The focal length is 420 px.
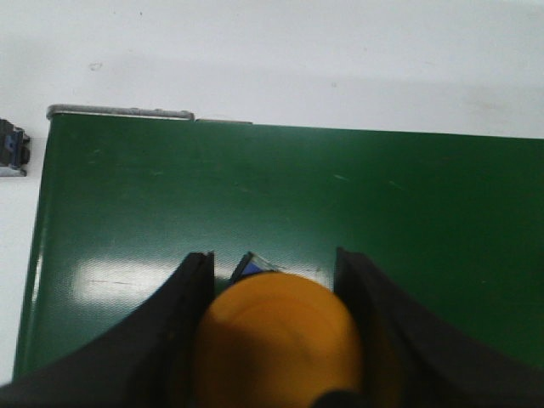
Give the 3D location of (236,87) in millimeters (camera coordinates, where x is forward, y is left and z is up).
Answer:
(320, 28, 75)

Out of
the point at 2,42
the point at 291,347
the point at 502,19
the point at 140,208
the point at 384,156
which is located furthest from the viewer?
the point at 502,19

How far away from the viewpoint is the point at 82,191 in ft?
0.727

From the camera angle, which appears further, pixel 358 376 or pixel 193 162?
pixel 193 162

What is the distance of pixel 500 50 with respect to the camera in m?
0.355

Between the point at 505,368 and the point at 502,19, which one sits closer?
the point at 505,368

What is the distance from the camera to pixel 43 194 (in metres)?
0.220

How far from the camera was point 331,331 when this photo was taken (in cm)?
9.9

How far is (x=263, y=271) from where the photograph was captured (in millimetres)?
210

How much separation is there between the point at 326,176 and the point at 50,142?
153 mm

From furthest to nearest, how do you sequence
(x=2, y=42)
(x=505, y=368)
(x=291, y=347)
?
(x=2, y=42) → (x=291, y=347) → (x=505, y=368)

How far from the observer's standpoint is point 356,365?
98 mm

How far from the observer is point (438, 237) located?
23.5 cm

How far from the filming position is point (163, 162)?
23.0 cm

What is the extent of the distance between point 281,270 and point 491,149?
14.7 cm

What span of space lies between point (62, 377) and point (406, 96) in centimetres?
31.9

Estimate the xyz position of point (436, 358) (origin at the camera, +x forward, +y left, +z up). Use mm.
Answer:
(70, -27, -29)

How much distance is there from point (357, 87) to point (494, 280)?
0.567ft

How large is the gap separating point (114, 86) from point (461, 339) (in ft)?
0.971

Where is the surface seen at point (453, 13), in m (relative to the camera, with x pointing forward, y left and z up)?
(0.361, -0.155, 0.148)

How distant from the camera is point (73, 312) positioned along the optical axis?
0.207 metres

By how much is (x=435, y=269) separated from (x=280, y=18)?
230 mm

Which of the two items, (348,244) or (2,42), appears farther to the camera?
(2,42)
